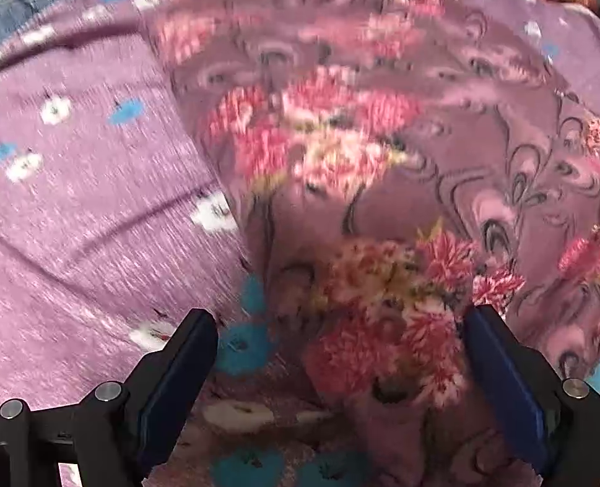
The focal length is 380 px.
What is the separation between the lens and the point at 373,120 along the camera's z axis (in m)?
0.145

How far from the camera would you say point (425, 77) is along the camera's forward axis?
0.166 metres

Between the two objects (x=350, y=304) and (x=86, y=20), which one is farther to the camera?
(x=86, y=20)

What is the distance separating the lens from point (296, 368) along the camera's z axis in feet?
0.460

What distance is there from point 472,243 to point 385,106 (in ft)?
0.230

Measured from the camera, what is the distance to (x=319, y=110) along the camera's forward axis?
0.483 feet

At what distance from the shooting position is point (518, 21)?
300 millimetres

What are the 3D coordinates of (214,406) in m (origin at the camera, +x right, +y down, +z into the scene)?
(-0.032, 0.059, 0.128)

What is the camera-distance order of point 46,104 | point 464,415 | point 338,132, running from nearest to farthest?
1. point 464,415
2. point 338,132
3. point 46,104

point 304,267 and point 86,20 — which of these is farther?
point 86,20

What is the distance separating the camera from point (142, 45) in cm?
26.6

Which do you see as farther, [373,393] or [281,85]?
[281,85]

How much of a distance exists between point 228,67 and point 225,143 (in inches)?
1.76

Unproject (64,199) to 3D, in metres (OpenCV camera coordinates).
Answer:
(-0.131, -0.021, 0.180)

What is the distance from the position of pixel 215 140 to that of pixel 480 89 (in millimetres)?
131

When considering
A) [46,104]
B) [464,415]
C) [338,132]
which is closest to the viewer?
[464,415]

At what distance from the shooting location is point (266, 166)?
136 millimetres

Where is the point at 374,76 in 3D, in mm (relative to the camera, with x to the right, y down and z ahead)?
(34, -77, 162)

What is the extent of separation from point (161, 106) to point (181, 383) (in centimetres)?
19.3

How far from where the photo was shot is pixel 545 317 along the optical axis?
11.4 cm

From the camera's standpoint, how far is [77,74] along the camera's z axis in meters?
0.244

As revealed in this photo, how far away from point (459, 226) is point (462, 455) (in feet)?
0.249

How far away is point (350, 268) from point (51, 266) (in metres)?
0.139
